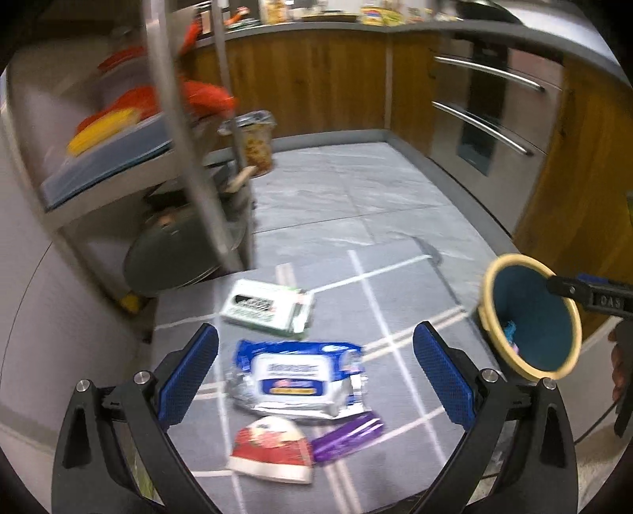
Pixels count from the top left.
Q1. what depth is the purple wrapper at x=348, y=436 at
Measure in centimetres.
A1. 21.3 cm.

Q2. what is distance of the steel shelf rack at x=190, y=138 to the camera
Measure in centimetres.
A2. 25.5 cm.

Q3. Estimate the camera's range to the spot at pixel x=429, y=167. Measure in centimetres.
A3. 103.6 cm.

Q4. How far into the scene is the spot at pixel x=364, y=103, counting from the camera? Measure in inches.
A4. 48.1 in.

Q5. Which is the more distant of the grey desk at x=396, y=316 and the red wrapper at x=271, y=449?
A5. The grey desk.

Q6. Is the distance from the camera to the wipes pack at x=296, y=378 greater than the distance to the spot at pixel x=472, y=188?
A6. No.

